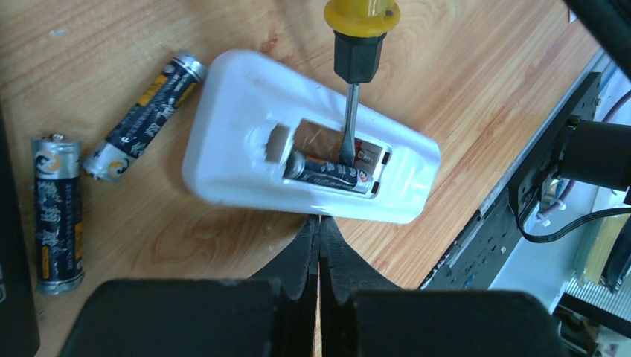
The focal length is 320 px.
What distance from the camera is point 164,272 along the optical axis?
0.114 meters

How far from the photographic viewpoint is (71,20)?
79 millimetres

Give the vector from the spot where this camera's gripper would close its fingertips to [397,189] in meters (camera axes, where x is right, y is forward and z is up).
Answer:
(0.037, 0.002, 0.014)

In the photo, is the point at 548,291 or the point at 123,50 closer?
the point at 123,50

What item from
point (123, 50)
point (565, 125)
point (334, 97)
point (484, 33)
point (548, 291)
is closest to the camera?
point (123, 50)

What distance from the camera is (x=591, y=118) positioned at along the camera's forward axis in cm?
38.5

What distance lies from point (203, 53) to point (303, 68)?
0.129ft

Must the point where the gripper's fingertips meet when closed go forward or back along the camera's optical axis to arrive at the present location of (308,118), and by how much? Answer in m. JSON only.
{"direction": "back", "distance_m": 0.035}

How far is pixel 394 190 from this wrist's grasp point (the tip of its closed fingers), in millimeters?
38

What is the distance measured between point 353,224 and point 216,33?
4.42 inches

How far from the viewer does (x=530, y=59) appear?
10.12 inches

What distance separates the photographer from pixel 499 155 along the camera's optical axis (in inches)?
10.72

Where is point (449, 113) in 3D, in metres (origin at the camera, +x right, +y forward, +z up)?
(0.081, 0.203, 0.043)

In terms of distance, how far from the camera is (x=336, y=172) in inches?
4.98

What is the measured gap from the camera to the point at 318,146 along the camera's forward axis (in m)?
0.128

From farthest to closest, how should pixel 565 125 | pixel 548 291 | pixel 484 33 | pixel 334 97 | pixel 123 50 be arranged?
pixel 548 291 > pixel 565 125 > pixel 484 33 > pixel 334 97 > pixel 123 50

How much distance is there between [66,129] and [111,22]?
0.102 feet

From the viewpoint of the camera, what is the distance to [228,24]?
0.103m

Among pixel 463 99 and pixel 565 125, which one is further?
pixel 565 125

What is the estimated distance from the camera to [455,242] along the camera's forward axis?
0.869 ft

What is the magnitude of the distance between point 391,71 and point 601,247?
0.708 meters

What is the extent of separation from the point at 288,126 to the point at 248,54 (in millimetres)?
26

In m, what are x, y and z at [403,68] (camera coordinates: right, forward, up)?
(0.042, 0.163, 0.058)

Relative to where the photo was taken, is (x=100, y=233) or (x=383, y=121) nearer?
(x=100, y=233)

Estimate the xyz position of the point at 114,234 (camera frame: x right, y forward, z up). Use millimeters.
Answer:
(-65, 100, -17)

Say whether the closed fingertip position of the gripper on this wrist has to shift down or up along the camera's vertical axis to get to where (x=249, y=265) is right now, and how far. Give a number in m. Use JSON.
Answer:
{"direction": "down", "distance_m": 0.019}

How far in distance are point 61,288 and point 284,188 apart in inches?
2.77
